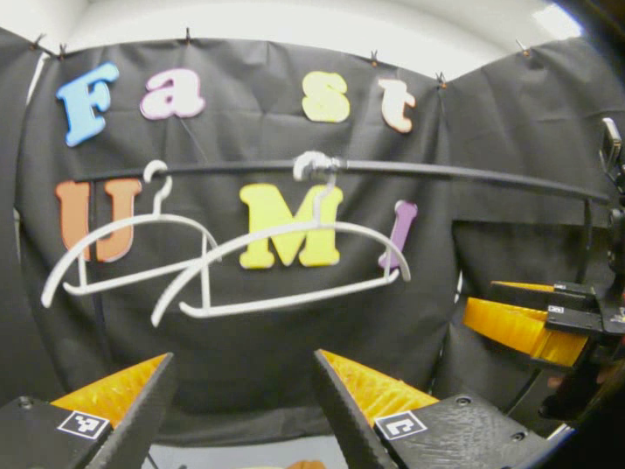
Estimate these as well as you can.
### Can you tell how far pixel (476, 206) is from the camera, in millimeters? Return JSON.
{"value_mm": 890}

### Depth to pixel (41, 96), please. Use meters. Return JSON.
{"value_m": 0.494}

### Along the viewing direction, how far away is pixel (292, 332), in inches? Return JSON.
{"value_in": 34.9}

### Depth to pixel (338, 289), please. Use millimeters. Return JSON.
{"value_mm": 892}

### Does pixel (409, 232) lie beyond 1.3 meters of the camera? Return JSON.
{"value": false}

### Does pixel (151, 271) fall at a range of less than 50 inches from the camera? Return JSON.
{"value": true}

